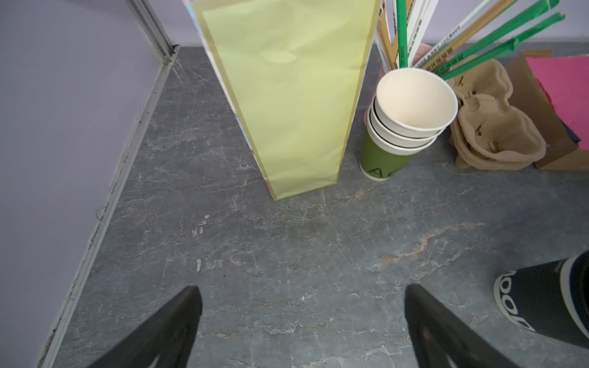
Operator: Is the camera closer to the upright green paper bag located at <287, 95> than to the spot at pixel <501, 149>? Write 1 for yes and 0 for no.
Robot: 1
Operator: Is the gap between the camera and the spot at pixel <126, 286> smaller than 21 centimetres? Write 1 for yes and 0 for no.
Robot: 0
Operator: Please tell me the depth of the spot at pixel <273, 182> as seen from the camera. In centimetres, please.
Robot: About 28.6 centimetres.
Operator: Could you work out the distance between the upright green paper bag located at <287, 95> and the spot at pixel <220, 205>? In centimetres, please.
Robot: About 24.0 centimetres.
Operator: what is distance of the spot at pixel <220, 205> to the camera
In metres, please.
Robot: About 0.346 metres.
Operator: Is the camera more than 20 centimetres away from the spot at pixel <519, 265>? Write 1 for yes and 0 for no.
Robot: 1
